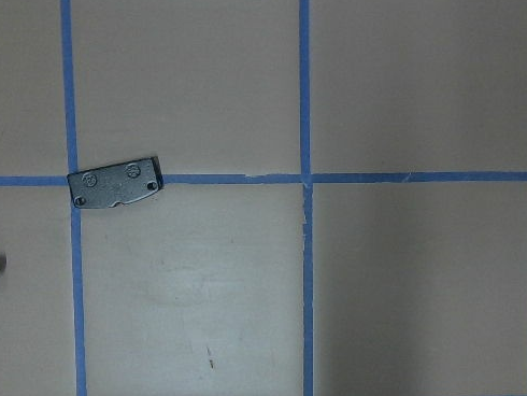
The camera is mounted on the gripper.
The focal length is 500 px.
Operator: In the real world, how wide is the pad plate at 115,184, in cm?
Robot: roughly 4.1 centimetres
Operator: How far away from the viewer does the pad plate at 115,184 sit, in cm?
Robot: Looks like 50.5 centimetres.
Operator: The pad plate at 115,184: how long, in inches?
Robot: Estimated 3.7 inches.
